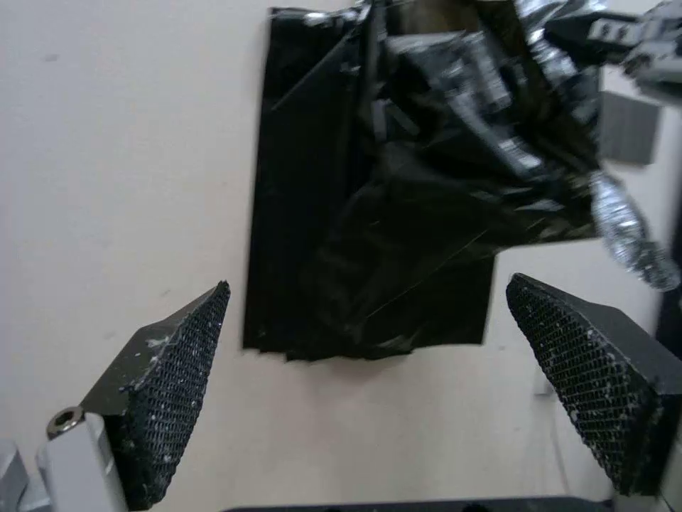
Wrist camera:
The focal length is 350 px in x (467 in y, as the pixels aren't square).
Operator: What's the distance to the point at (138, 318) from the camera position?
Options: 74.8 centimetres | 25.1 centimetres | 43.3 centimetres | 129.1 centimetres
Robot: 43.3 centimetres
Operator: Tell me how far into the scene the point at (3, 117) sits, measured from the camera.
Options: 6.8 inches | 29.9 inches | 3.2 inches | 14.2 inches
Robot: 14.2 inches
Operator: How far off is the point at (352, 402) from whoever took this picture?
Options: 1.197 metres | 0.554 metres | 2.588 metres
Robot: 0.554 metres
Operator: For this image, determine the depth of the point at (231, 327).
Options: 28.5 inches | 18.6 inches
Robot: 18.6 inches
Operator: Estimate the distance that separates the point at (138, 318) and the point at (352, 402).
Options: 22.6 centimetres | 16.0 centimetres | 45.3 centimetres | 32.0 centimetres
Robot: 32.0 centimetres
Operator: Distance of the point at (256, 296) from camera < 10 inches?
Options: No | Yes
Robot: No
